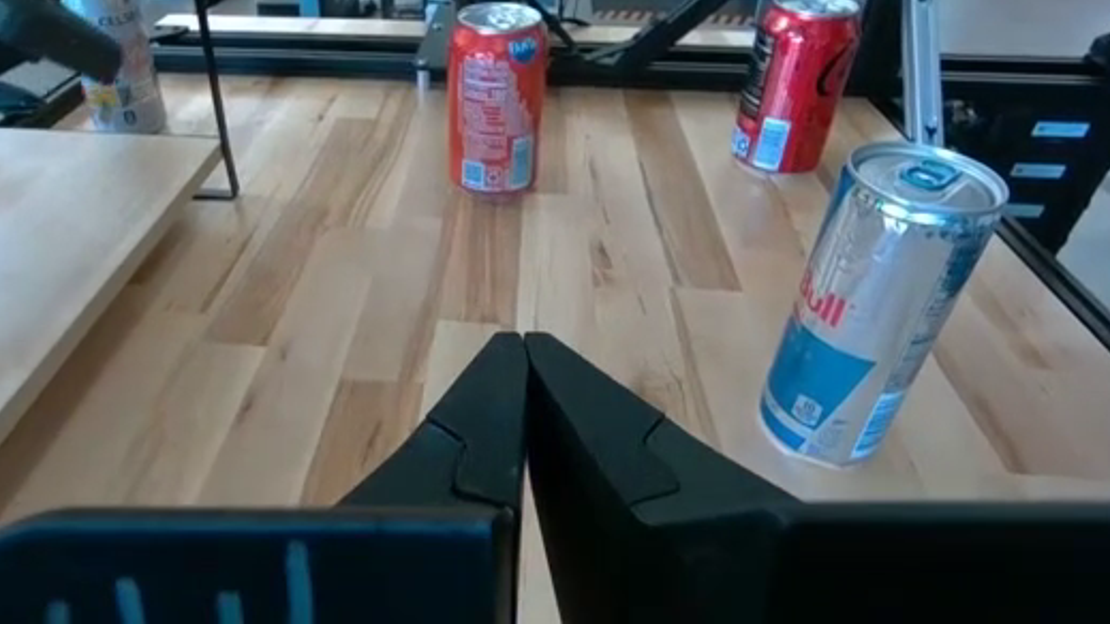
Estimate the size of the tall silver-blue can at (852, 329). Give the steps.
True span ≈ 14.2 cm
Edges: (792, 451), (944, 149)
Span in pixels = √((944 - 792)² + (451 - 149)²) = 338 px
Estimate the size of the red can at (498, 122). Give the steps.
True span ≈ 12.5 cm
Edges: (498, 3), (498, 191)
Span in pixels = 191 - 3 = 188 px
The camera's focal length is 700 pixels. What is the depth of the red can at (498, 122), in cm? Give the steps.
Depth = focal length · true span / span in pixels = 700 · 12.5 / 188 = 46.5 cm
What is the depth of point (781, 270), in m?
0.426
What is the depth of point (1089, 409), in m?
0.335
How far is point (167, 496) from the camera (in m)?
0.297
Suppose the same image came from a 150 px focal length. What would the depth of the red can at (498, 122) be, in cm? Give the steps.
Depth = focal length · true span / span in pixels = 150 · 12.5 / 188 = 10.0 cm
